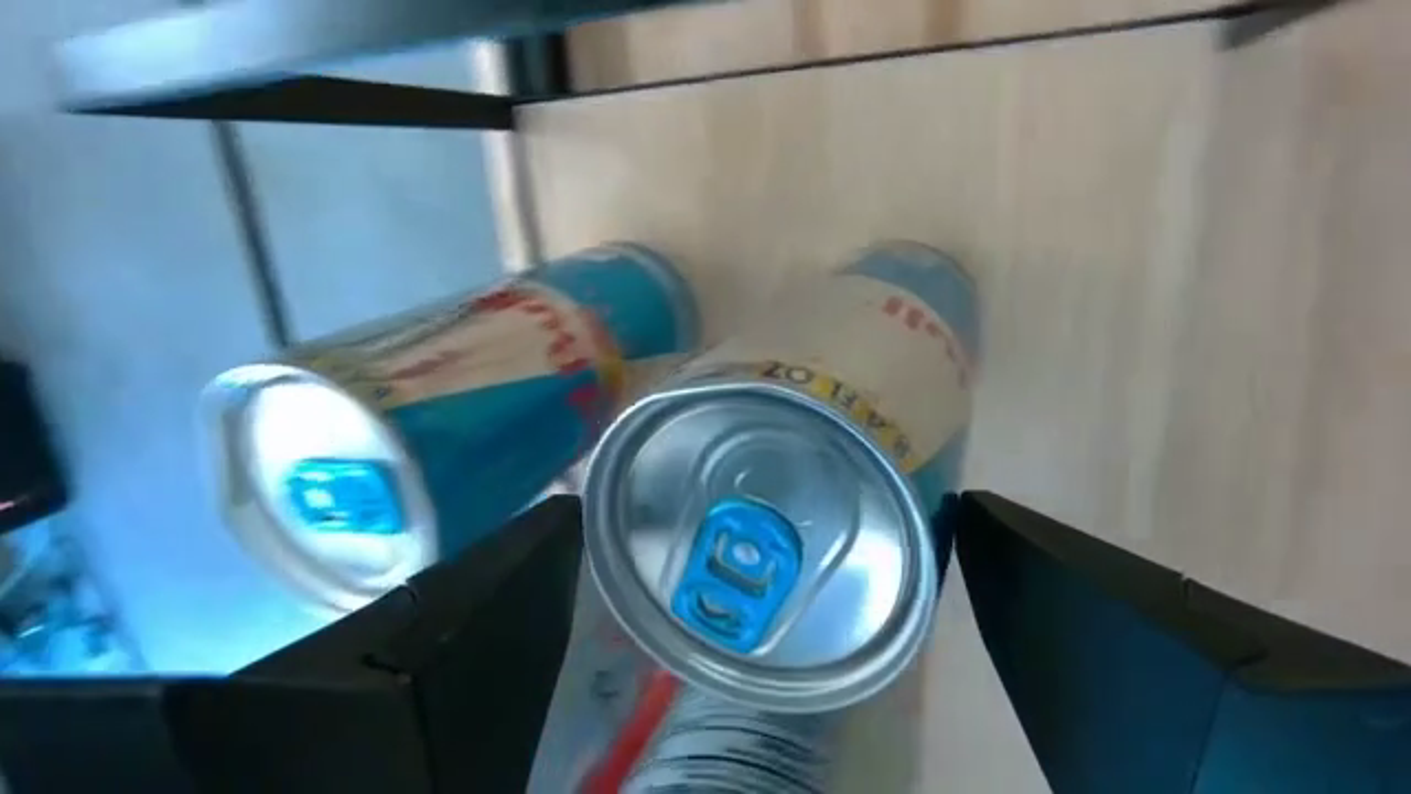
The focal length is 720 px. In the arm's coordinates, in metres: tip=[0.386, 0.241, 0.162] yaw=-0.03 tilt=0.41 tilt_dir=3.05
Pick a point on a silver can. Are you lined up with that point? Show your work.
Silver can: pixel (750, 552)
Where the gripper would land: (776, 527)
Offset right in the image ≈ -0.001 m
Offset up in the image ≈ 0.001 m
Image right, in the arm's axes = (cos(yaw), sin(yaw)) = (cos(-0.03), sin(-0.03)) = (1.000, -0.030)
Image up, in the arm's axes = (-sin(yaw), cos(yaw)) = (0.030, 1.000)
Move = offset right * image right + offset up * image up = -0.001 * (1.000, -0.030) + 0.001 * (0.030, 1.000) = (-0.001, 0.001) m
Target = tip + move = (0.386, 0.241) + (-0.001, 0.001) = (0.385, 0.242) m
Distance to move = sqrt((-0.001)^2 + 0.001^2) = 0.001 m
Lined up (within 0.02 m)? 0.001 < 0.02, so yes
